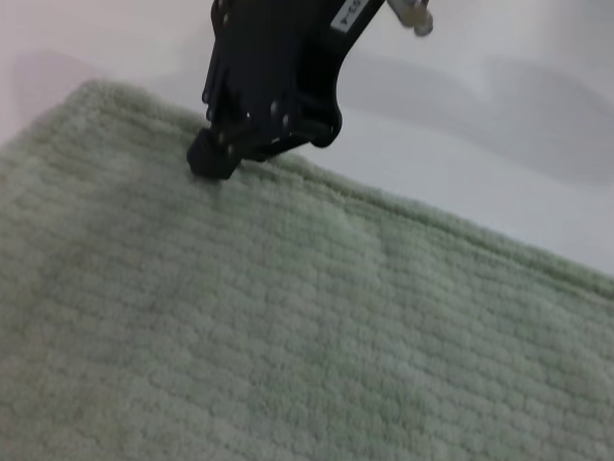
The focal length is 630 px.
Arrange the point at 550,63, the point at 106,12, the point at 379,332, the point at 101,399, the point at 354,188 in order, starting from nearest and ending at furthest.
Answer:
the point at 101,399, the point at 379,332, the point at 354,188, the point at 106,12, the point at 550,63

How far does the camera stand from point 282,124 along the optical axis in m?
0.245

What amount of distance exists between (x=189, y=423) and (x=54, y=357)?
0.055 metres

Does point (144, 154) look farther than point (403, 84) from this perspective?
No

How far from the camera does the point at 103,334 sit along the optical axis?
23.9cm

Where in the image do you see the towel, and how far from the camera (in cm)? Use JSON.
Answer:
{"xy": [295, 350], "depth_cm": 25.1}

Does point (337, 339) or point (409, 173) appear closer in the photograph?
point (337, 339)

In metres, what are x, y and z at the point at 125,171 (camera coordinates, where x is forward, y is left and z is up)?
(0.296, 0.085, 0.028)

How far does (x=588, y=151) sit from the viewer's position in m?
0.406

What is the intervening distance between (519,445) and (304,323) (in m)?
0.095

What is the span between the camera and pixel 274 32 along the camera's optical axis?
0.246 metres

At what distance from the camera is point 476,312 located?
28.5 centimetres

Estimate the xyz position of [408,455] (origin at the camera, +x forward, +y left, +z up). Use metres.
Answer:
(0.232, -0.037, -0.083)

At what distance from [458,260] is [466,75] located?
0.604 ft

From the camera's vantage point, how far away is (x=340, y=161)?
347 millimetres

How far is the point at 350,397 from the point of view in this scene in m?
0.243

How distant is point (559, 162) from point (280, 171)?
184mm

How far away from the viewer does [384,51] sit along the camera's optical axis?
0.435m
